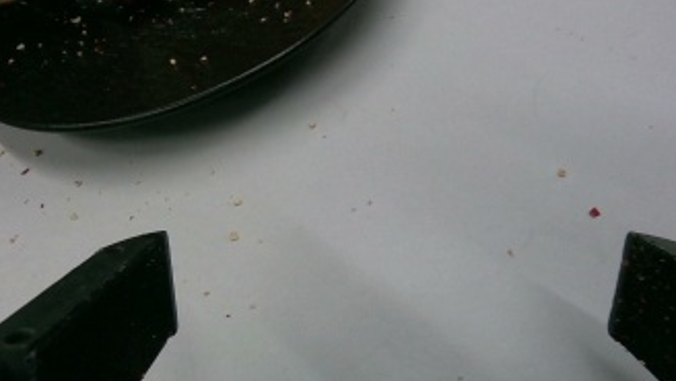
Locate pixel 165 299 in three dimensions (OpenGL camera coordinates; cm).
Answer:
(-3.2, -2.1, -8.4)

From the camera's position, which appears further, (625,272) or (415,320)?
(415,320)

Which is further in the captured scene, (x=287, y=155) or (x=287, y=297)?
(x=287, y=155)

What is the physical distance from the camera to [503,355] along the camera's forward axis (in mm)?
106

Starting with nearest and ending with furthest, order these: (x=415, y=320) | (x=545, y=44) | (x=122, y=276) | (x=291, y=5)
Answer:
(x=122, y=276) < (x=415, y=320) < (x=545, y=44) < (x=291, y=5)

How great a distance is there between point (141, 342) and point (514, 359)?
82mm

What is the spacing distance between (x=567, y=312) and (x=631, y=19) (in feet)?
0.38

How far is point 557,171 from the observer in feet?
0.43

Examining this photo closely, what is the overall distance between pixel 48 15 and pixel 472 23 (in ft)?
0.68

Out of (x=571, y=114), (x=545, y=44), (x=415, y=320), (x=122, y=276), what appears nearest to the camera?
(x=122, y=276)

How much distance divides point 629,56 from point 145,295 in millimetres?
164

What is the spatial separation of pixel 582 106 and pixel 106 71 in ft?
0.61

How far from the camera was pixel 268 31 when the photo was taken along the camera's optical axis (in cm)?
18.0

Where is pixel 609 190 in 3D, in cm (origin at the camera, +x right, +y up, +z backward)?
(7.7, 0.0, -12.4)

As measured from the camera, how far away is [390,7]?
0.644ft

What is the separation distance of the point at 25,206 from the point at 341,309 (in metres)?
0.13

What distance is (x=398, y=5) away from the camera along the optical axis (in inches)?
7.73

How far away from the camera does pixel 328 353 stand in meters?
0.12

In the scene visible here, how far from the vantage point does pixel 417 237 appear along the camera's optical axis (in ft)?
0.42

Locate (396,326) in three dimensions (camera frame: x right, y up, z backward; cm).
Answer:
(1.5, -3.6, -11.6)

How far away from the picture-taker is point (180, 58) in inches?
7.40

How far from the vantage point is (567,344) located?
10.4 cm

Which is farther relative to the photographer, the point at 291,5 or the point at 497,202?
the point at 291,5
